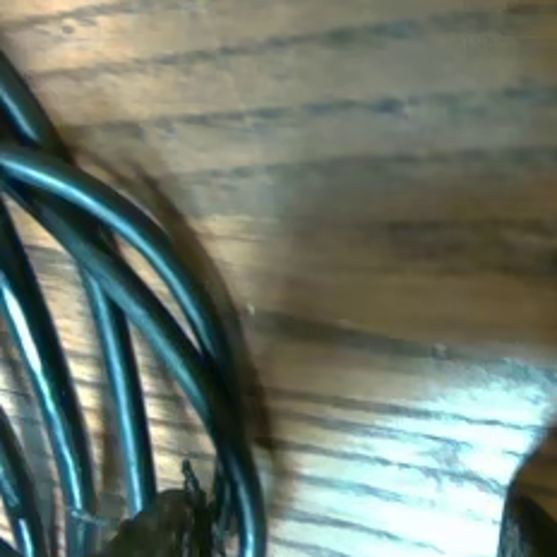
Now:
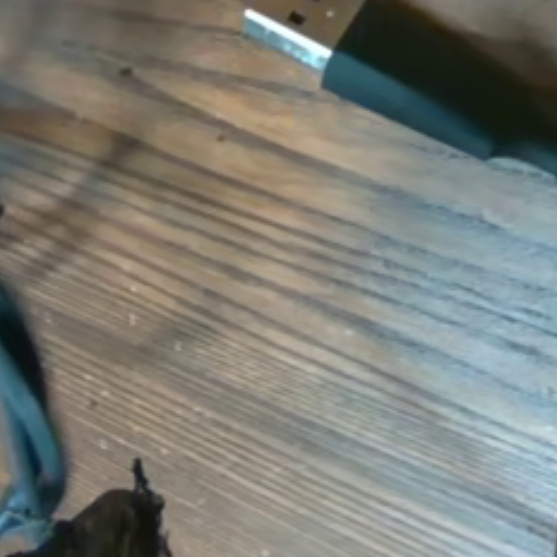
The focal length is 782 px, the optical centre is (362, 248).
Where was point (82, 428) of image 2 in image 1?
out of view
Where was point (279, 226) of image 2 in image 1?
out of view
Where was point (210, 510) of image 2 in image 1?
out of view
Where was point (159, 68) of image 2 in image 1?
out of view
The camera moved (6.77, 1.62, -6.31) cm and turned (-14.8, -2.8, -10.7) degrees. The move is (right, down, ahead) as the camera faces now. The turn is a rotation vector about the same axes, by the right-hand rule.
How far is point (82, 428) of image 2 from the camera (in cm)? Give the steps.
In image 1: out of view, so can't triangulate
Depth by eye ≈ 21.9 cm
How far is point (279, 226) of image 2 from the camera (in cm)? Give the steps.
In image 1: out of view, so can't triangulate
Depth by eye ≈ 14.4 cm
